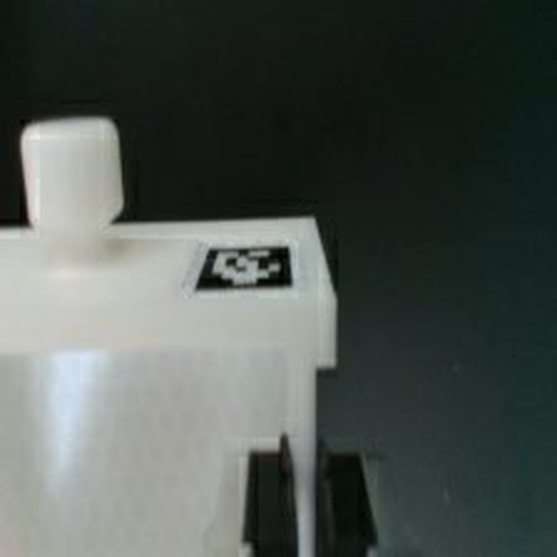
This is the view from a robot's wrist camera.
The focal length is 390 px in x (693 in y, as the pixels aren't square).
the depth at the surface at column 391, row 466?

14.9 centimetres.

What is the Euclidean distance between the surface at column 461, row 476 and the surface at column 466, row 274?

4.4 centimetres.

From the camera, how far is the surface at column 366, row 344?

14.5 centimetres.

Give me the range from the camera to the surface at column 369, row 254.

14.3 centimetres.

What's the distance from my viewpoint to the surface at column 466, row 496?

15.1 centimetres.

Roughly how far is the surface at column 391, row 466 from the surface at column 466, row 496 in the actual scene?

3.0 centimetres.

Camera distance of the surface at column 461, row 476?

15.0 centimetres.

